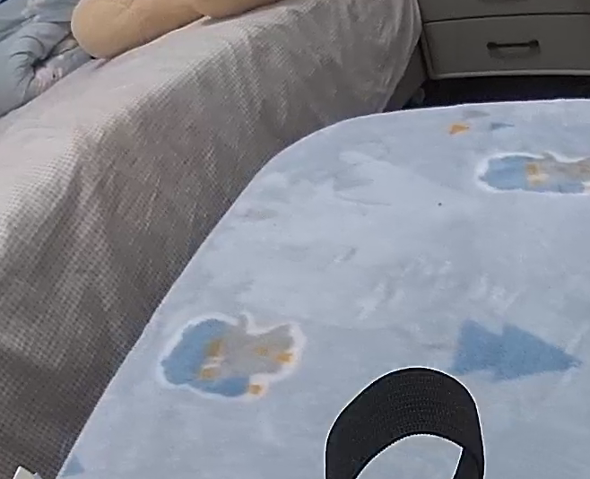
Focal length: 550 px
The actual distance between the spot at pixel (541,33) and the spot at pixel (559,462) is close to 50.7 inches.
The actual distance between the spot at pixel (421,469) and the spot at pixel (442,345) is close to 2.5 inches.
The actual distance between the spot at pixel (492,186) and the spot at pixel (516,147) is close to 2.0 inches.
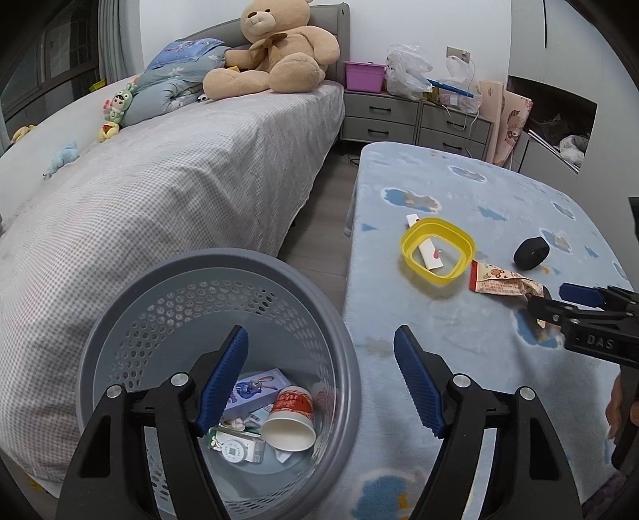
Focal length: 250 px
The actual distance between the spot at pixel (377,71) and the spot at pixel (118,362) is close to 62.2 inches.
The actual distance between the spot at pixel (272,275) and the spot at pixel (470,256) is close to 7.4 inches.
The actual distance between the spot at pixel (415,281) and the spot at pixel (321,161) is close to 36.3 inches.
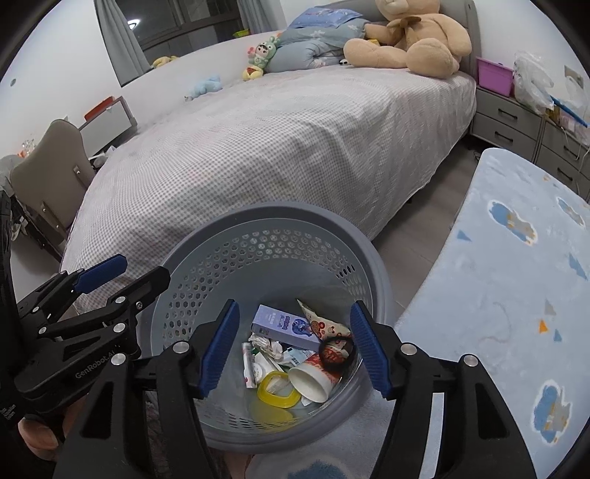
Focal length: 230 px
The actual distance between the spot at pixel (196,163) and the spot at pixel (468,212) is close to 15.2 inches.
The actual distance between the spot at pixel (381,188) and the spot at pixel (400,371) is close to 21.7 inches.
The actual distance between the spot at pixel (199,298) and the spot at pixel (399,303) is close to 21.2 inches.
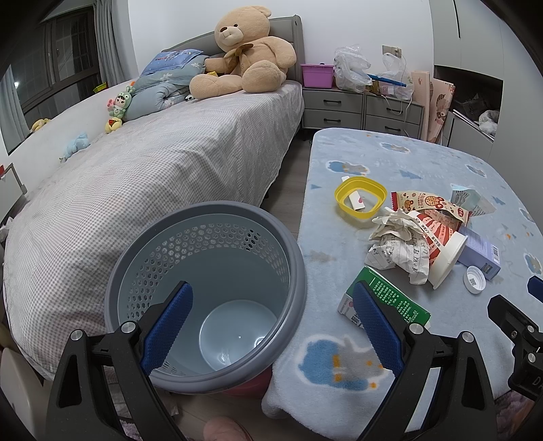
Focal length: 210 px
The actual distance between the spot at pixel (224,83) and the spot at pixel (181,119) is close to 24.8 inches.
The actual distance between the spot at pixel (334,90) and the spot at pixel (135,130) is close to 50.8 inches.
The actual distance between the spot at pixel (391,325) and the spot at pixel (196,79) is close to 53.5 inches.
